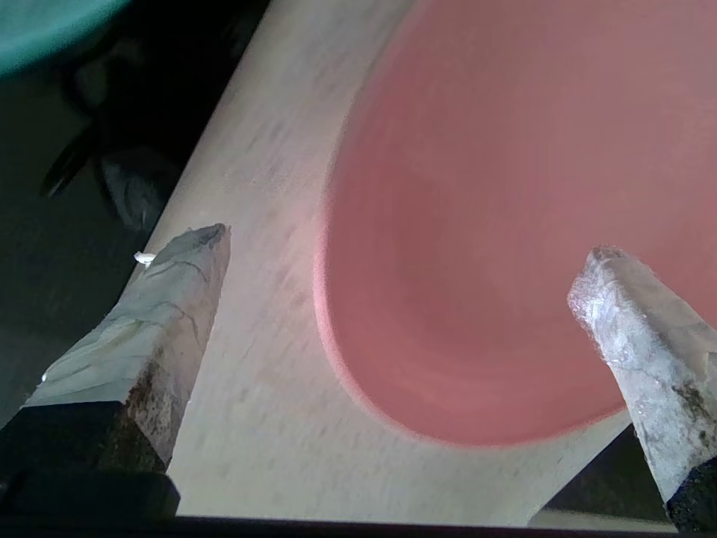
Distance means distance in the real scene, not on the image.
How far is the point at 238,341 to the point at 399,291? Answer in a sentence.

The 3D distance between the point at 238,341 and the point at 399,291 comes to 57 millimeters.

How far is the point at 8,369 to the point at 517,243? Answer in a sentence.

The 3D distance between the point at 8,369 and the point at 517,243 comes to 169 millimeters.

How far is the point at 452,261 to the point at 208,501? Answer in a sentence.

The 3D distance between the point at 452,261 and the point at 208,501 comes to 141 millimeters.

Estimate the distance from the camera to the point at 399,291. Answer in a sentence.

The image puts the point at 399,291 at a depth of 168 millimeters.

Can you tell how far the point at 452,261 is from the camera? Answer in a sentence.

Seen from the camera, the point at 452,261 lies at a depth of 173 millimeters.

